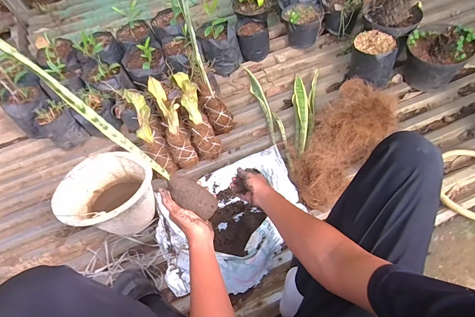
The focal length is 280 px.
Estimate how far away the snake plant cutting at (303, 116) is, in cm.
102.9
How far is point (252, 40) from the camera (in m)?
1.13
